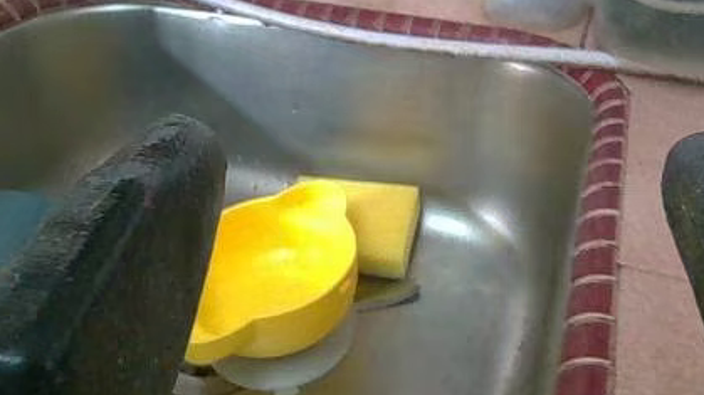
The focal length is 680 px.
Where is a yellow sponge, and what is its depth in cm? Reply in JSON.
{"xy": [382, 224], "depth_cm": 46.6}
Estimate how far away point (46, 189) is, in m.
0.50
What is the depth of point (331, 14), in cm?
46.7
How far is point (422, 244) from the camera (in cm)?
47.8
